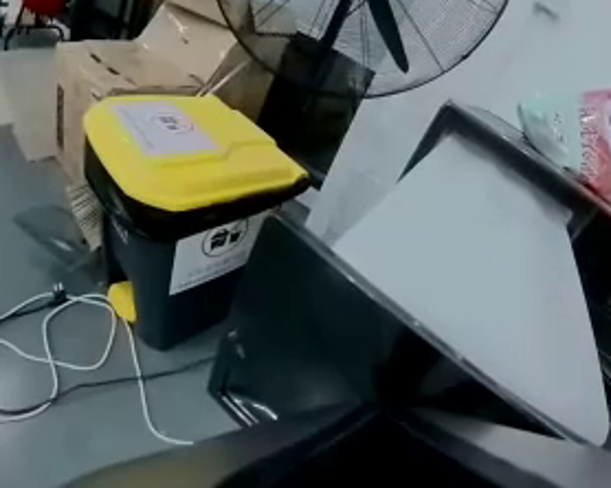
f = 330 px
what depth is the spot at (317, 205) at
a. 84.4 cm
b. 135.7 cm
b

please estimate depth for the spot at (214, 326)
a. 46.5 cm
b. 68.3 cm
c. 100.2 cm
c

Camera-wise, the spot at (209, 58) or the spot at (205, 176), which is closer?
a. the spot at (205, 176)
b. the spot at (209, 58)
a

